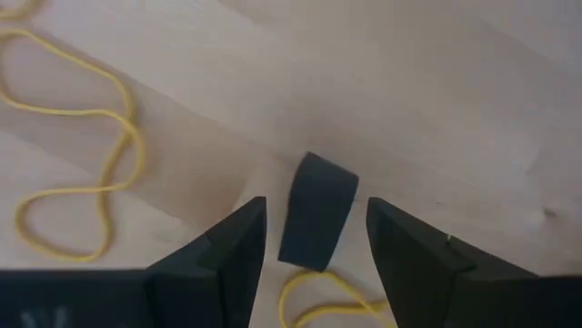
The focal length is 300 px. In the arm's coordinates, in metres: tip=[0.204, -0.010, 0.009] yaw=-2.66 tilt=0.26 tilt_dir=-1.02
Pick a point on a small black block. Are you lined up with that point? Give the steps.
Small black block: pixel (324, 188)
Spot straight below the gripper: (315, 201)
Error right in the image ≈ 0.003 m
Error up in the image ≈ 0.005 m
Image right, in the arm's axes = (cos(yaw), sin(yaw)) = (cos(-2.66), sin(-2.66)) = (-0.886, -0.463)
Image up, in the arm's axes = (-sin(yaw), cos(yaw)) = (0.463, -0.886)
Move = error right × image right + error up × image up = 0.003 × (-0.886, -0.463) + 0.005 × (0.463, -0.886) = (0.000, -0.006) m
New position = tip + move = (0.204, -0.010) + (0.000, -0.006) = (0.204, -0.016) m
Distance to move = √(0.000² + (-0.006)²) = 0.006 m
Lined up (within 0.02 m)? 0.006 < 0.02, so yes
